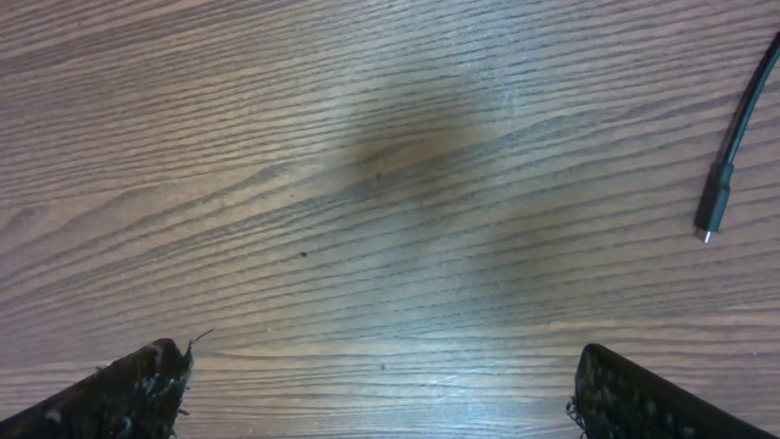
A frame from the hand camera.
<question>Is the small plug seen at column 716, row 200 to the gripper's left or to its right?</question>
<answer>From what I can see, right.</answer>
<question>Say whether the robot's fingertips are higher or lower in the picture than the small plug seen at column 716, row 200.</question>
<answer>In the picture, the robot's fingertips appear lower than the small plug seen at column 716, row 200.</answer>
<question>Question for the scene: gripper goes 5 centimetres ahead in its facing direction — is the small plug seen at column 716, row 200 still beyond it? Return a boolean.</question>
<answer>true</answer>
